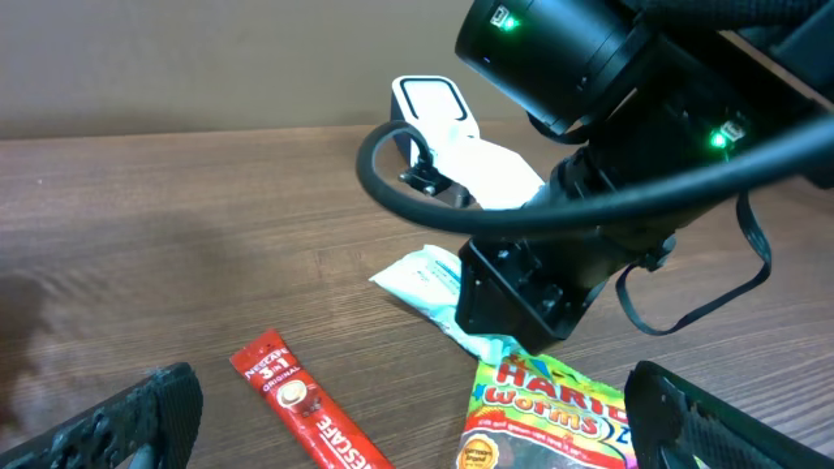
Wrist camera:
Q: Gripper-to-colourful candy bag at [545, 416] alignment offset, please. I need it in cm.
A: right 7.4 cm, down 12.9 cm
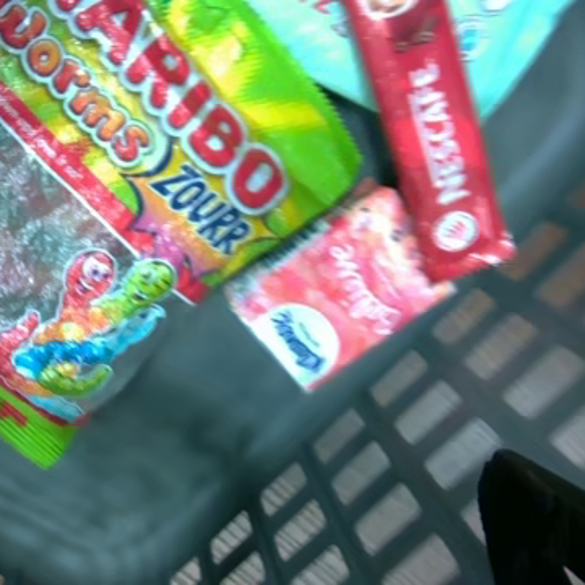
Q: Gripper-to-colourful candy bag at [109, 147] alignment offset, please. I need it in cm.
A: left 3.5 cm, up 4.0 cm
